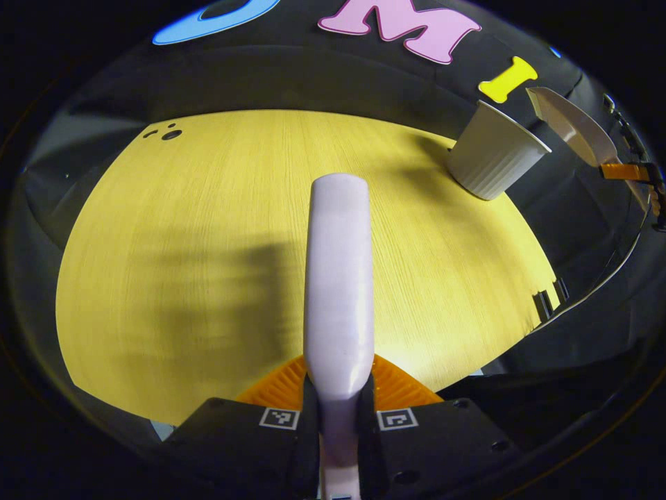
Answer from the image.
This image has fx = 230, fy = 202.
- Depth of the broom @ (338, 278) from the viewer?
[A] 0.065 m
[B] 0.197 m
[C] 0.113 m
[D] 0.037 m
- [C]
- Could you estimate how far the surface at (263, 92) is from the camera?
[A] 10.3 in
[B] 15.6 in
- [B]
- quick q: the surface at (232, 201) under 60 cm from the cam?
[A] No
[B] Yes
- [B]
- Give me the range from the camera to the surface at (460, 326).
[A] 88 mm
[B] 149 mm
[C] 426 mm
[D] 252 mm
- [D]
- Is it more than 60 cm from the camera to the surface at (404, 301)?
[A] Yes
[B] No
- [B]
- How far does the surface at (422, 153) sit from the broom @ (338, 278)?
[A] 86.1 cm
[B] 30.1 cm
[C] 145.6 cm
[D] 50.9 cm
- [D]
